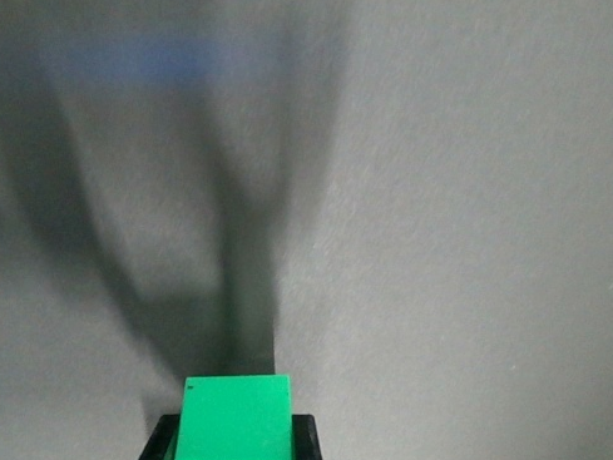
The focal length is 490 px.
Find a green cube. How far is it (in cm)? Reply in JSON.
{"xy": [233, 448], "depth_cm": 13.9}
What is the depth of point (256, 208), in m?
0.142
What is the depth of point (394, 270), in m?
0.162
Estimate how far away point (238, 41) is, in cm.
11.5
